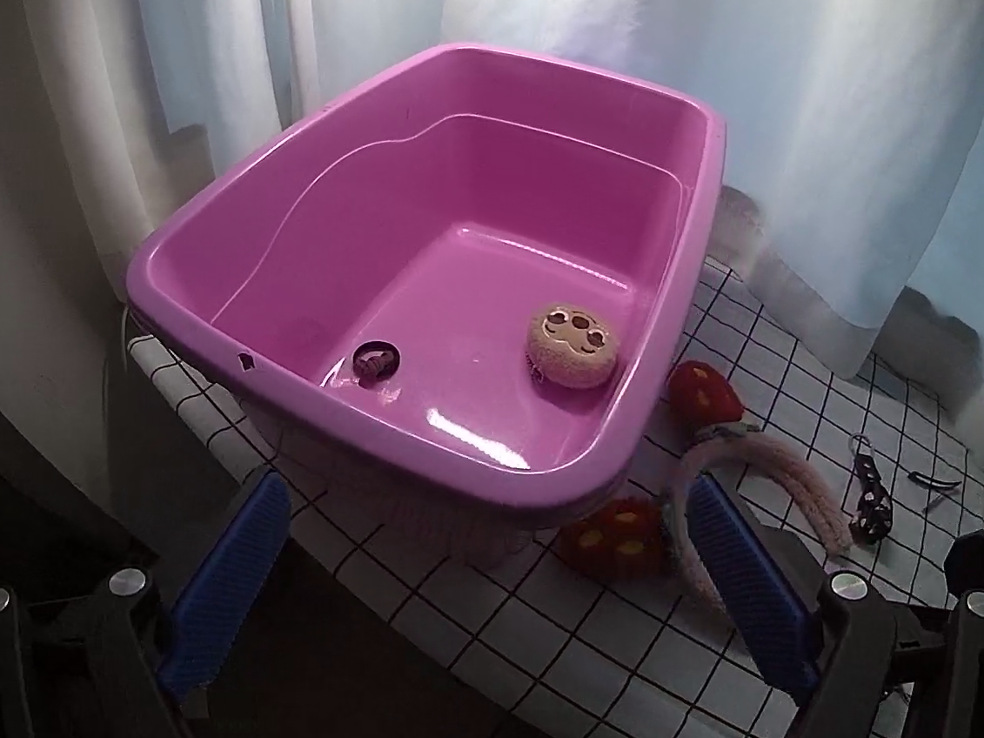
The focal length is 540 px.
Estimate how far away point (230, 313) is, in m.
0.296
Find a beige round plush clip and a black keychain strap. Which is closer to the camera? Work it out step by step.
Beige round plush clip: pixel (573, 345), depth ≈ 38.4 cm
Black keychain strap: pixel (867, 492), depth ≈ 33.3 cm
Depths: 33.3 < 38.4
Closer: black keychain strap
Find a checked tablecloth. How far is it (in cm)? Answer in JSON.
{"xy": [576, 624], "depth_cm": 29.2}
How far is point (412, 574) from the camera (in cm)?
30.8
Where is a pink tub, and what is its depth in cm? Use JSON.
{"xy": [281, 258], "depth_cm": 32.8}
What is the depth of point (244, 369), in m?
0.184
